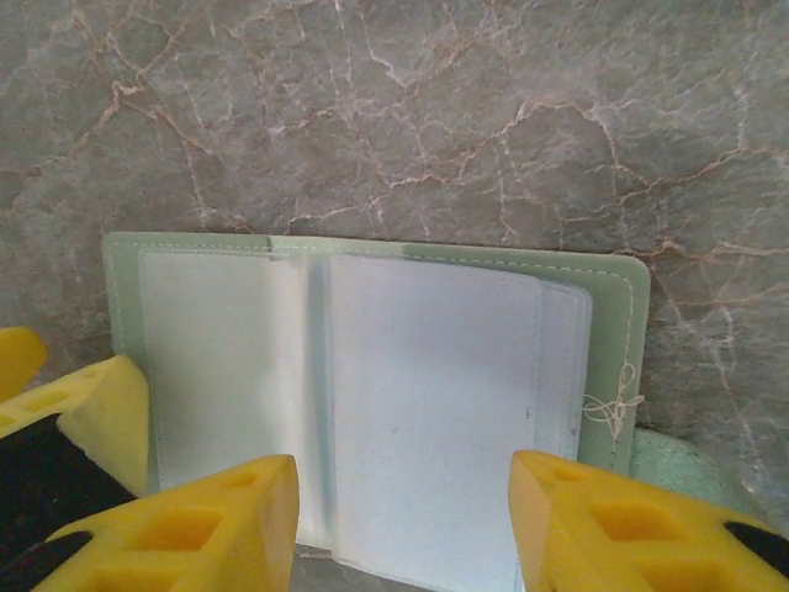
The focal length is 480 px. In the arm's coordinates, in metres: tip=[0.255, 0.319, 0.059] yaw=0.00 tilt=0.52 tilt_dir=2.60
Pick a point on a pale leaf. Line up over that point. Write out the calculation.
Pale leaf: pixel (432, 395)
Spot straight below the gripper: (466, 397)
Offset right in the image ≈ -0.009 m
Offset up in the image ≈ -0.001 m
Image right, in the arm's axes = (cos(yaw), sin(yaw)) = (cos(0.00), sin(0.00)) = (1.000, 0.000)
Image up, in the arm's axes = (-sin(yaw), cos(yaw)) = (0.000, 1.000)
Move = offset right × image right + offset up × image up = -0.009 × (1.000, 0.000) + (-0.001) × (0.000, 1.000) = (-0.009, -0.001) m
Goal = tip + move = (0.255, 0.319) + (-0.009, -0.001) = (0.246, 0.318) m
Length of the move = √((-0.009)² + (-0.001)²) = 0.009 m
Lined up before moving (within 0.02 m)? 0.009 < 0.02, so yes
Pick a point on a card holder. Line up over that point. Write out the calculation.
Card holder: pixel (222, 358)
Spot straight below the gripper: (466, 397)
Offset right in the image ≈ -0.081 m
Offset up in the image ≈ 0.001 m
Image right, in the arm's axes = (cos(yaw), sin(yaw)) = (cos(0.00), sin(0.00)) = (1.000, 0.000)
Image up, in the arm's axes = (-sin(yaw), cos(yaw)) = (0.000, 1.000)
Move = offset right × image right + offset up × image up = -0.081 × (1.000, 0.000) + 0.001 × (0.000, 1.000) = (-0.081, 0.001) m
Goal = tip + move = (0.255, 0.319) + (-0.081, 0.001) = (0.174, 0.320) m
Length of the move = √((-0.081)² + 0.001²) = 0.081 m
Lined up before moving (within 0.02 m)? 0.081 ≥ 0.02, so no
